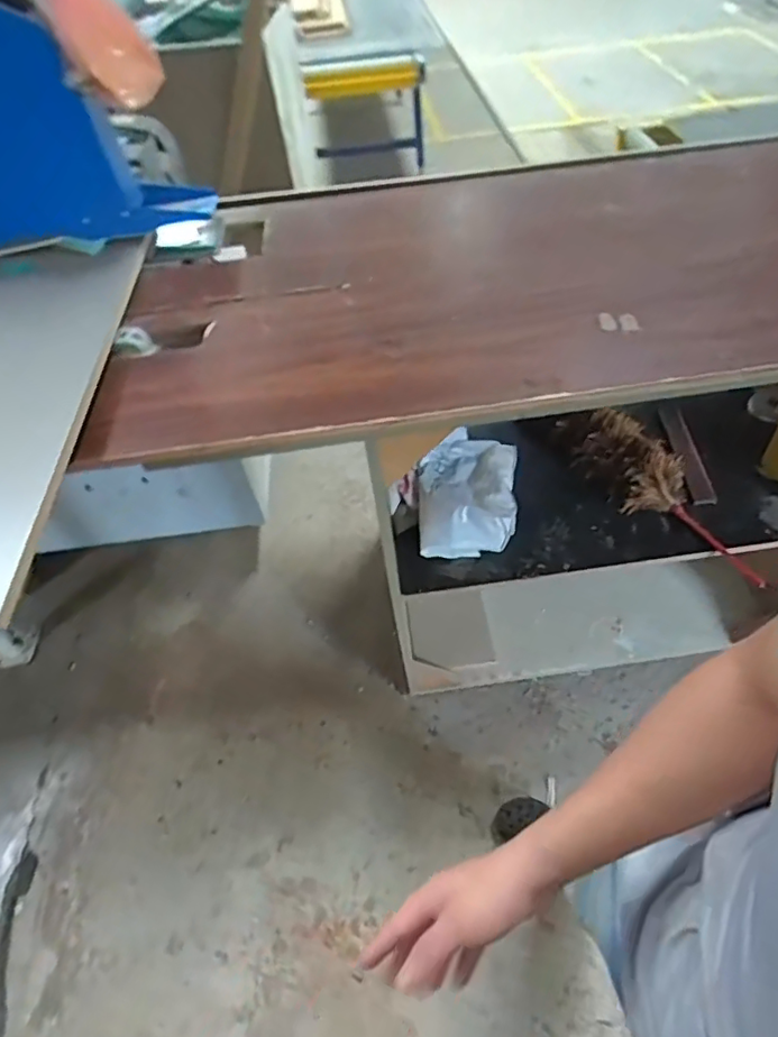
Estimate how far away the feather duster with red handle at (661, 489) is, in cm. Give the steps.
Endpoints: (578, 413), (758, 588)
Real size ≈ 49.3 cm
Size in the image = √((758 - 578)² + (588 - 413)²) = 251 px
Focal length ≈ 630 px
Depth = focal length · real size / size in the image = 630 · 49.3 / 251 = 123.7 cm
